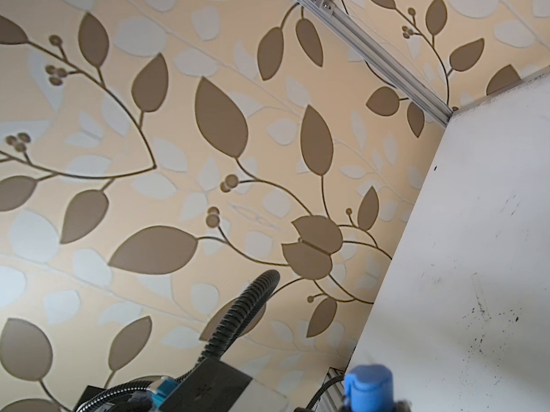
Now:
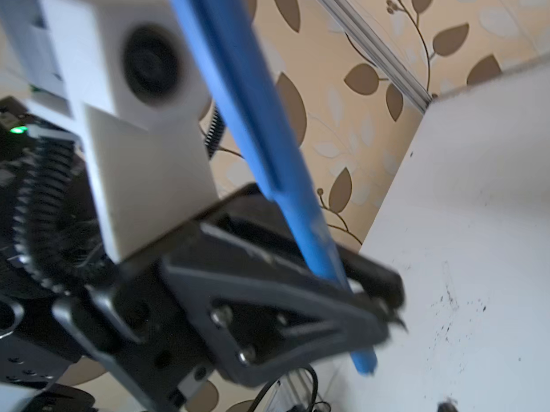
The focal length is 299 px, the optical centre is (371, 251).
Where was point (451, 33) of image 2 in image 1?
[466, 49]
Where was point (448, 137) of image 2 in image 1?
[471, 149]
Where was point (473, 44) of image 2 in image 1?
[490, 56]
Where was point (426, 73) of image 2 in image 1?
[445, 89]
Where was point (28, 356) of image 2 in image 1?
moved
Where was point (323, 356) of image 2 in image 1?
moved
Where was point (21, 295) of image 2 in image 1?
moved
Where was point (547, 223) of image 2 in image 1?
out of view
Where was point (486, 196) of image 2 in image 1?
[512, 205]
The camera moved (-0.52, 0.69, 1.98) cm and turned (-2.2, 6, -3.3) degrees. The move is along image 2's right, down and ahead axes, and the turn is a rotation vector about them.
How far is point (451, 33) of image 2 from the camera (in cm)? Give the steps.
In image 1: (466, 49)
Lens distortion: small, but non-square pixels can throw off triangulation
Depth ~ 62.1 cm
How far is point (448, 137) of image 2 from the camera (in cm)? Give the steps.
In image 1: (471, 149)
Lens distortion: small, but non-square pixels can throw off triangulation
Depth ~ 65.2 cm
